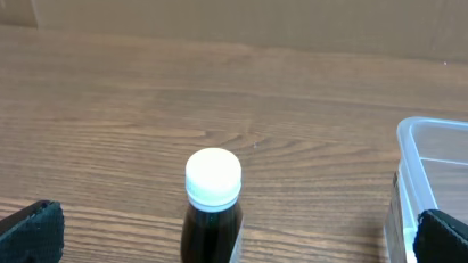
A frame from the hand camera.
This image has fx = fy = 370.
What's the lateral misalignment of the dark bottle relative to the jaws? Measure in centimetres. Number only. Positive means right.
-1.2
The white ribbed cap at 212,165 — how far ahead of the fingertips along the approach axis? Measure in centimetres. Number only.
8.5
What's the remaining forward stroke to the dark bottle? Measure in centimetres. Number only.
6.6
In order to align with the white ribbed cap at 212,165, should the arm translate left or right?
left
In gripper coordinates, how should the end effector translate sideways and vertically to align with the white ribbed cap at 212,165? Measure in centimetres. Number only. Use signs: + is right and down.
-1.3, 4.6
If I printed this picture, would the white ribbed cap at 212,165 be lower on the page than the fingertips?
no
